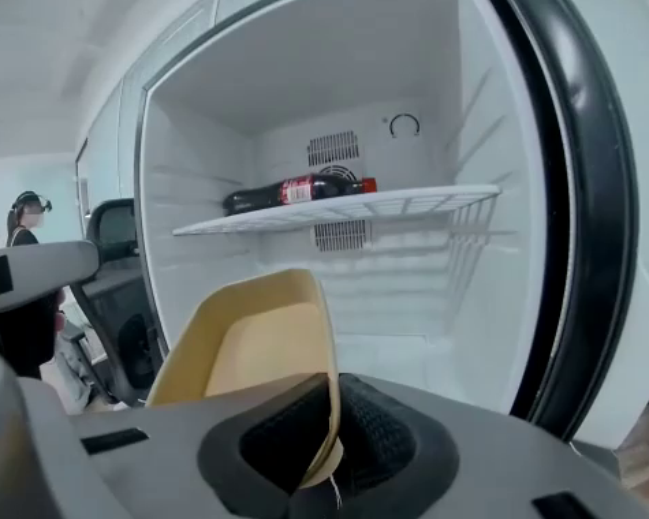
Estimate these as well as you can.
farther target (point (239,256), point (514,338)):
point (239,256)
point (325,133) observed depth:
331 mm
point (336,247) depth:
353 mm
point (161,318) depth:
223 mm
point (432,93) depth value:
237 mm
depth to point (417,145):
286 mm
